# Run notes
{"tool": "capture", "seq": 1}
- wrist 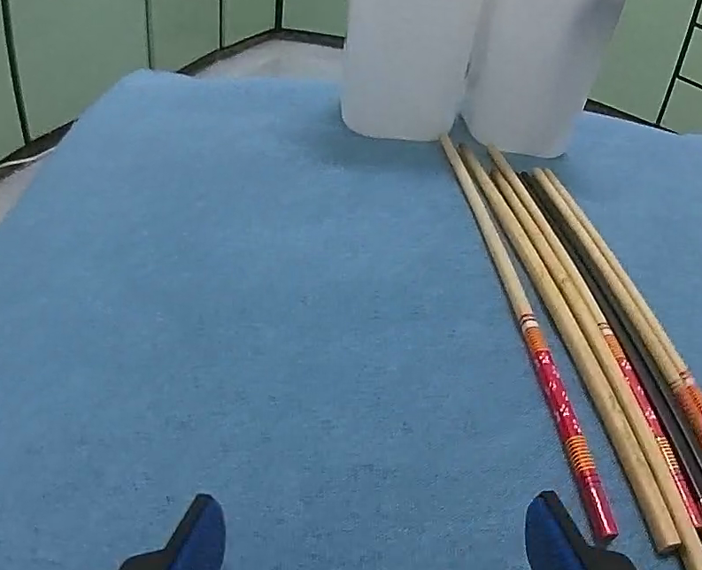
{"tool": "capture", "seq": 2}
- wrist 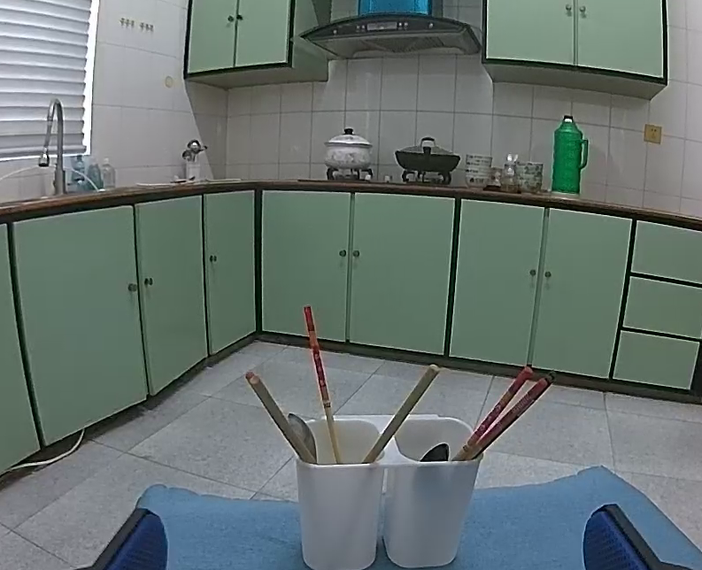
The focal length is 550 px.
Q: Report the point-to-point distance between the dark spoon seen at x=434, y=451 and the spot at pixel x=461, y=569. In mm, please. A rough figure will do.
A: 134 millimeters
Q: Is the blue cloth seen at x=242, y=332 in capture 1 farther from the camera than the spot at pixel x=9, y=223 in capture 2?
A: no
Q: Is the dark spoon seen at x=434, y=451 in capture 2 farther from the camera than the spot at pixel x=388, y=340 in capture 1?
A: yes
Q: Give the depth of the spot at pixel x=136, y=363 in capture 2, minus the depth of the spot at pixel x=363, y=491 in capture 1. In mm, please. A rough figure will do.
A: 1668 millimeters
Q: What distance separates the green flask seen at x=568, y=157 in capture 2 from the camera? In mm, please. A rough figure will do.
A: 2052 millimeters
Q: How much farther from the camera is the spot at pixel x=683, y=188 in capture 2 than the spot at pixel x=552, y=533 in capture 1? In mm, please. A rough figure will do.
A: 2229 millimeters
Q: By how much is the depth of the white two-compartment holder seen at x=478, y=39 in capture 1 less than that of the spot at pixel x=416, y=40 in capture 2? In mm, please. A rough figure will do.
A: 2128 millimeters
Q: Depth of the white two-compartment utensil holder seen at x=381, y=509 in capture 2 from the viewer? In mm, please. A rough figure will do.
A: 437 millimeters
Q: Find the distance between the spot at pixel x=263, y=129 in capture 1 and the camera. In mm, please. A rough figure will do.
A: 315 millimeters
